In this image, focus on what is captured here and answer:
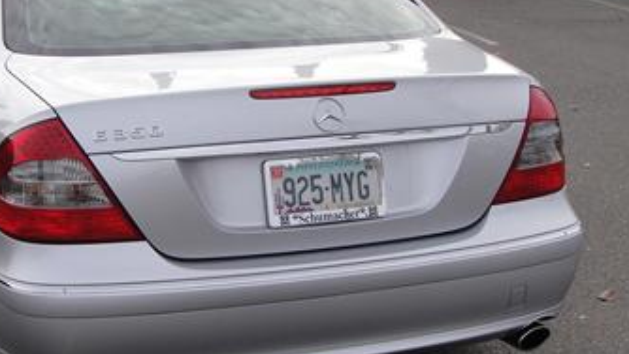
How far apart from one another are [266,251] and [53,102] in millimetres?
677

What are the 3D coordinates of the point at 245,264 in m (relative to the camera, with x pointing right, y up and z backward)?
(-0.18, -0.23, -3.18)

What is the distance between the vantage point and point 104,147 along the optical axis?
3.09 meters

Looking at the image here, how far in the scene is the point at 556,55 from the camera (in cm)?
1164

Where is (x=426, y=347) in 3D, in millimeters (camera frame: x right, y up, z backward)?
(300, -458, -3362)

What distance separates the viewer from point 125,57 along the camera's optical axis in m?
3.53

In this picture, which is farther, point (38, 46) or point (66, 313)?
point (38, 46)

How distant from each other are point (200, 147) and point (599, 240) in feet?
10.4

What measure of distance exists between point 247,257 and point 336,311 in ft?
0.89

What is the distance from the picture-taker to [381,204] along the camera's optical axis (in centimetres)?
331

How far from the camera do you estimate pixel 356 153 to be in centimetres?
327

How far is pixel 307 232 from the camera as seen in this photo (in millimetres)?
3233

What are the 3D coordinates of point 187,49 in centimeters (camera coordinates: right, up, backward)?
(-37, 37, -360)

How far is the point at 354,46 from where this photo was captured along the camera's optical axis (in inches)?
148

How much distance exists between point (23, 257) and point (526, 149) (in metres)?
1.45

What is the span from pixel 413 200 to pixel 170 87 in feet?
2.36

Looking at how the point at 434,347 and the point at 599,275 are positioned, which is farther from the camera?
the point at 599,275

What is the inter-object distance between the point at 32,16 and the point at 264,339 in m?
1.32

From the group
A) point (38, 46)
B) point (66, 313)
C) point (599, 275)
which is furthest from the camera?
point (599, 275)

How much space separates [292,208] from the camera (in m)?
3.21

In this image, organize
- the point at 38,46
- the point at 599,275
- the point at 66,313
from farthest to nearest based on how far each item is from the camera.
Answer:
the point at 599,275
the point at 38,46
the point at 66,313

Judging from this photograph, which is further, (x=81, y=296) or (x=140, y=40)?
(x=140, y=40)

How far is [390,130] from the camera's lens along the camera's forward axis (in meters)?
3.30
